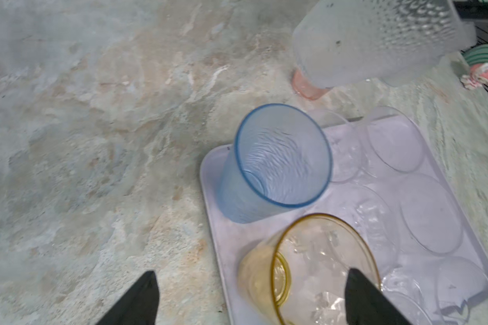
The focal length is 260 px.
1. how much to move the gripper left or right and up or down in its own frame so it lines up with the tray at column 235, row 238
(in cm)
1.7 centimeters left, then 15.6 centimeters down.
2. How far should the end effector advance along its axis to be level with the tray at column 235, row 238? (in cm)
Approx. 16.1 centimeters.
